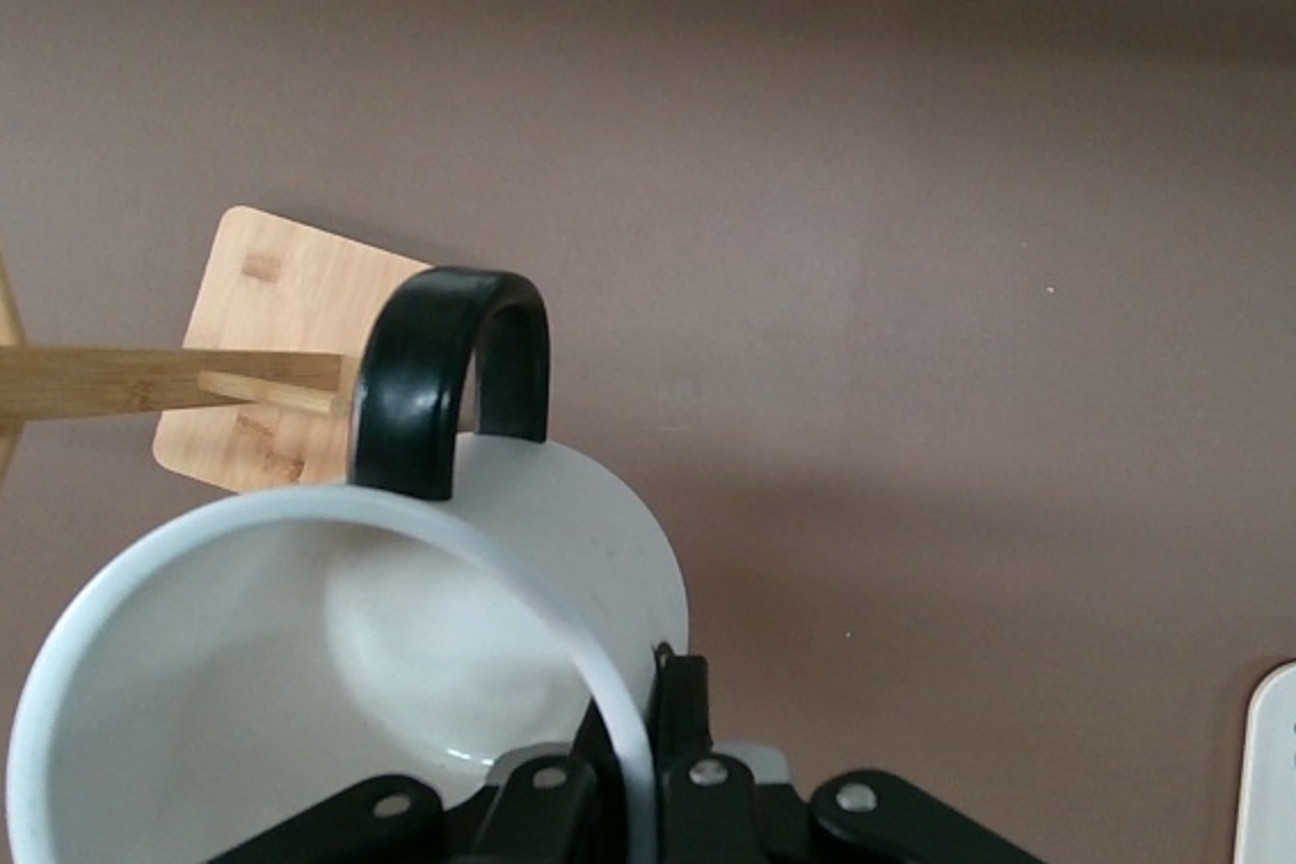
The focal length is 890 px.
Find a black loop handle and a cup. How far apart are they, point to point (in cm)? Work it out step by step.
Black loop handle: pixel (446, 316), depth ≈ 14.0 cm
Cup: pixel (421, 620), depth ≈ 19.7 cm
Gap across the image ≈ 6.8 cm
Depth gap = 19.7 - 14.0 = 5.7 cm
Straight-line distance = sqrt(gap across the image^2 + depth gap^2) = sqrt(6.8^2 + 5.7^2) = 8.9 cm
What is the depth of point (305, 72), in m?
0.515
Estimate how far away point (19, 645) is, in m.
0.525
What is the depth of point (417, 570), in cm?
19.6
